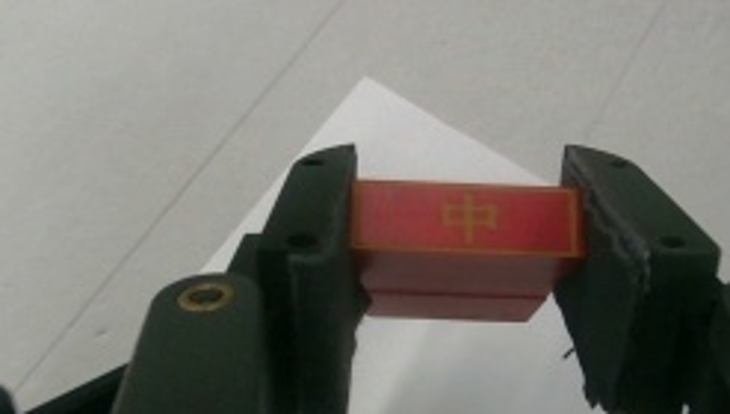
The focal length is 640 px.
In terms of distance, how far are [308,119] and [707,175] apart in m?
0.124

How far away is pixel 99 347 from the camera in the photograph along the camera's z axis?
6.72 inches

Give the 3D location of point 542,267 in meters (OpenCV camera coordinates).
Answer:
(0.029, 0.010, 0.101)

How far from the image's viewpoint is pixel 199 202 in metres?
0.188

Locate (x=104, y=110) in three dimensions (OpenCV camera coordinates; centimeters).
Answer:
(-7.8, -2.8, 20.2)

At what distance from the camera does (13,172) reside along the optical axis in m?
0.193

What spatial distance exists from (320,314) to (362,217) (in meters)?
0.022

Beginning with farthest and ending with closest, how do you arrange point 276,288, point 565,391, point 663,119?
point 663,119, point 565,391, point 276,288

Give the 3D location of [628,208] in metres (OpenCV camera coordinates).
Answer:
(0.037, 0.000, 0.088)

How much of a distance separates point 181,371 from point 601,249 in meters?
0.060

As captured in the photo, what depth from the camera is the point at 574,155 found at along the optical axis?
107mm

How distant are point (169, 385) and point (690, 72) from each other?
203 mm

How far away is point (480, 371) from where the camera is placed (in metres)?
0.167

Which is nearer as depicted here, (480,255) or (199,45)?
(480,255)

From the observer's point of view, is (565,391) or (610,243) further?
(565,391)

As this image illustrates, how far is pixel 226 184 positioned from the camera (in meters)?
0.191

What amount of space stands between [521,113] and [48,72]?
0.146 meters

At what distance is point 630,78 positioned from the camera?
20.7 centimetres

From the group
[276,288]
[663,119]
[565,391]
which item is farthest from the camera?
[663,119]

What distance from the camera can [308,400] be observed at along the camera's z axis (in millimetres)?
86

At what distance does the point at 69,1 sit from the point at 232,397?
0.196m

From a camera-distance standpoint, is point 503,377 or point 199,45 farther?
point 199,45

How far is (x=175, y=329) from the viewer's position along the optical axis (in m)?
0.072
